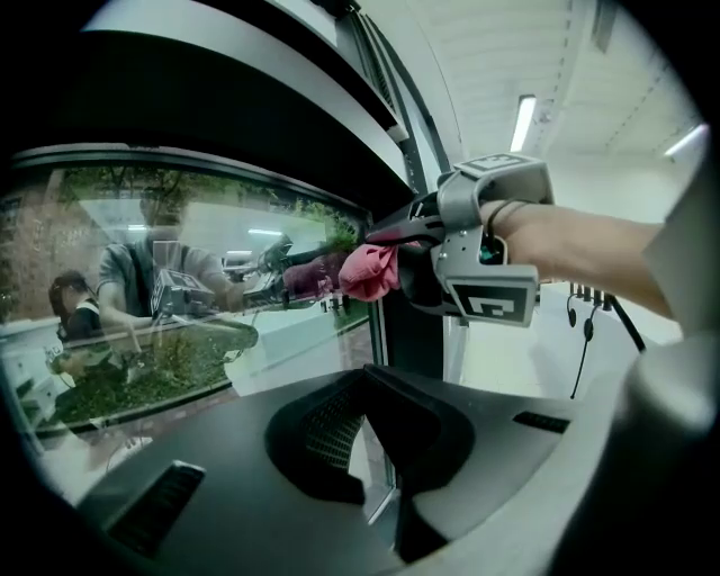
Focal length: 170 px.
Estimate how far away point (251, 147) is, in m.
0.103
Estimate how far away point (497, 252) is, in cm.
9.3
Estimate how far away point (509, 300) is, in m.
0.077
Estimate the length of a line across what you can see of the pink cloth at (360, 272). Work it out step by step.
Real size: about 6.2 cm
Edge pixels: (340, 272), (397, 272)
Size in the image = 397 - 340 = 57 px
